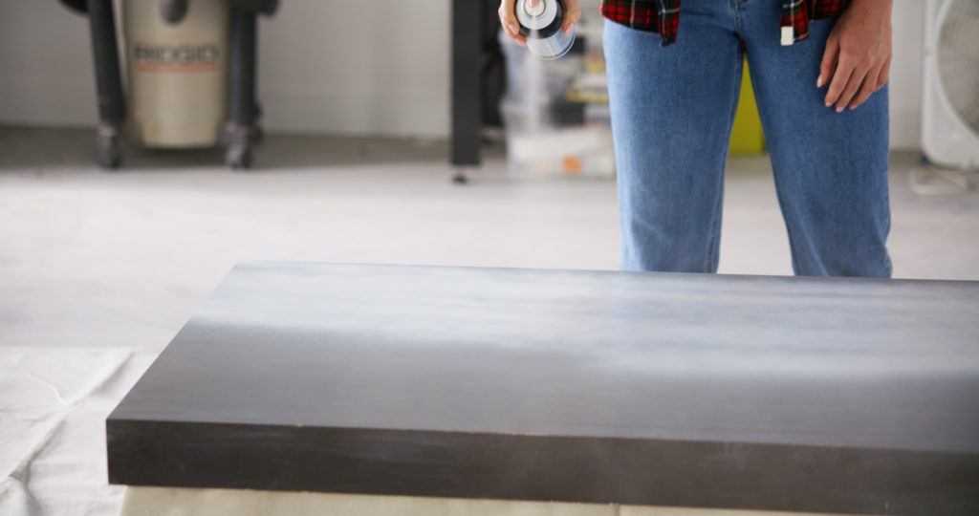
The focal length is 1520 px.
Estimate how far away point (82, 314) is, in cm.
327.9
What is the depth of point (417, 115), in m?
5.230
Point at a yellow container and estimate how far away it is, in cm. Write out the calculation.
Pixel: (747, 121)
Edge pixels: (746, 58), (747, 153)
Size in the image = √((747 - 746)² + (153 - 58)²) = 95 px
Actual size ≈ 30.0 cm
Distance from the camera = focal length × actual size / size in the image = 1520 × 30.0 / 95 = 480.0 cm
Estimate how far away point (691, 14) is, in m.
2.466
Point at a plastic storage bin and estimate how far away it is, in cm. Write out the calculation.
Pixel: (558, 110)
Edge pixels: (560, 174), (579, 24)
Size in the image = √((579 - 560)² + (174 - 24)²) = 151 px
Actual size ≈ 44.8 cm
Distance from the camera = focal length × actual size / size in the image = 1520 × 44.8 / 151 = 451.0 cm
